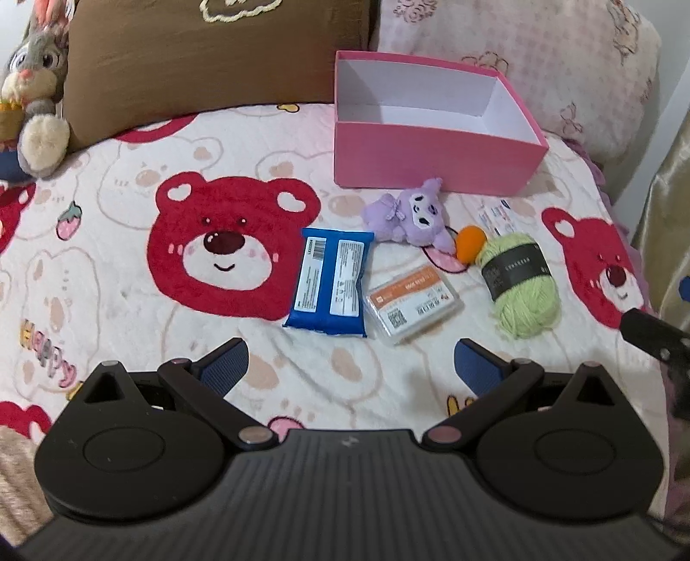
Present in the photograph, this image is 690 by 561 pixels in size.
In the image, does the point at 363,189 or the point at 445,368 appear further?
the point at 363,189

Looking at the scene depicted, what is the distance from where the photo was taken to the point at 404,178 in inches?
16.22

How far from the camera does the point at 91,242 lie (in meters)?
0.364

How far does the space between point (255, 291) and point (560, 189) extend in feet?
1.663

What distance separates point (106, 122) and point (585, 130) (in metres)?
0.956

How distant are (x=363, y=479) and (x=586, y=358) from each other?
0.415m

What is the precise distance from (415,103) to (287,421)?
1.739ft

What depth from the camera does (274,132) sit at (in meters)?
0.475

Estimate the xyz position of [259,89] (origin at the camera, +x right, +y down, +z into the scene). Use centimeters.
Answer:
(-15.0, -30.1, 47.6)

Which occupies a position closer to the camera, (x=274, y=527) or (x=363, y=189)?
(x=274, y=527)

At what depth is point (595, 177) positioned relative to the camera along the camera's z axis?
466 mm

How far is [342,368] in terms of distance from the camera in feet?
1.027

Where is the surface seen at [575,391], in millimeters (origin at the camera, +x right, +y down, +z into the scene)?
(63, 35, 67)

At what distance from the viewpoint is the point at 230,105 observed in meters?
0.497

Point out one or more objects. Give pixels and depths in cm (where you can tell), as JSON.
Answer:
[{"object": "clear card case", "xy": [412, 304]}, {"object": "pink floral pillow", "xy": [539, 65], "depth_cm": 42.2}, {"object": "purple plush", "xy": [414, 214], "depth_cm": 37.6}, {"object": "green yarn skein", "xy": [522, 288], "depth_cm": 30.3}, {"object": "blue packet", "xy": [330, 283], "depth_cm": 34.2}, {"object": "small orange ball", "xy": [470, 244], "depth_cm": 36.6}]

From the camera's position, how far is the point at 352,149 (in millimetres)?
366

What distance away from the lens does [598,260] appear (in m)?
0.388

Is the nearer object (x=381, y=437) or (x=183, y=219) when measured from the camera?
(x=381, y=437)
